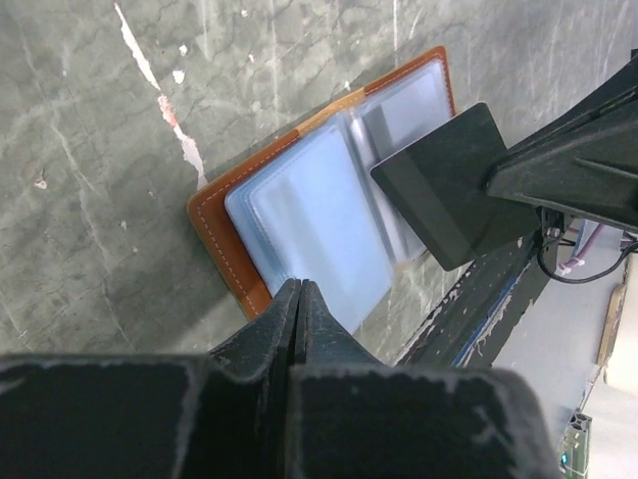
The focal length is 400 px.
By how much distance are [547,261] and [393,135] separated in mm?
302

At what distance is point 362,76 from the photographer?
0.190 metres

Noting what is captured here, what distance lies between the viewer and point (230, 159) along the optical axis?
0.151 meters

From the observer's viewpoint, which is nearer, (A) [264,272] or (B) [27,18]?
(B) [27,18]

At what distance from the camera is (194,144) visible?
14.0 centimetres

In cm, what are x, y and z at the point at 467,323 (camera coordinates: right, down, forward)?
(11.6, 6.6, 31.2)

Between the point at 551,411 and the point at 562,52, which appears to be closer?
the point at 562,52

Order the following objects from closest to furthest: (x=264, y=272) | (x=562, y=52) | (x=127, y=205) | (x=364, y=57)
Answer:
(x=127, y=205)
(x=264, y=272)
(x=364, y=57)
(x=562, y=52)

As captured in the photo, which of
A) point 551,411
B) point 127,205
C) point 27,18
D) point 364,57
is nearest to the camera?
point 27,18

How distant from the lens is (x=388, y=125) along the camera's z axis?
0.190 metres

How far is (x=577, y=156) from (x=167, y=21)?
164mm

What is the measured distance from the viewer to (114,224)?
0.127m

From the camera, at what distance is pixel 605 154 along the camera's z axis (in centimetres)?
16.4

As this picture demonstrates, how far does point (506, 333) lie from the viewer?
0.368 metres

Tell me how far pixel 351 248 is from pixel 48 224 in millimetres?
119

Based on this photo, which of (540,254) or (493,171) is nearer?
(493,171)

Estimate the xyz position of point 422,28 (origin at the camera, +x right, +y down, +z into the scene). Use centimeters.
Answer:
(5.6, -11.4, 21.4)

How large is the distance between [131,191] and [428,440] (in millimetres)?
124

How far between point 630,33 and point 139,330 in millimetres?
635

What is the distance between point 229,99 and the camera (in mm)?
146

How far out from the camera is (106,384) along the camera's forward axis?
0.033 meters

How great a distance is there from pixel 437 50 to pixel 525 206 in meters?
0.090

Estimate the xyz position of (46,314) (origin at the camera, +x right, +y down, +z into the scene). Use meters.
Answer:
(-0.082, 0.022, 0.118)
